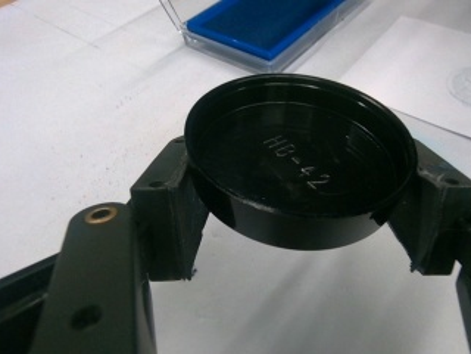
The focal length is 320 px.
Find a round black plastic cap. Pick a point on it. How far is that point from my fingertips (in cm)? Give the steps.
Where the fingertips would meet: at (289, 163), depth: about 10.8 cm
Round black plastic cap: at (302, 151), depth: about 10.8 cm
Forward = object depth - fingertip depth = 10.8 - 10.8 = 0.0 cm
Right of the fingertips: about 0.4 cm
Down from the fingertips: about -0.4 cm
Distance = sqrt(forward^2 + right^2 + down^2) = sqrt(0.0^2 + 0.4^2 + (-0.4)^2) = 0.6 cm
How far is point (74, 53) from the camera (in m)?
0.256
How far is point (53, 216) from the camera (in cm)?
16.1
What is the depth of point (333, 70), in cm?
21.9
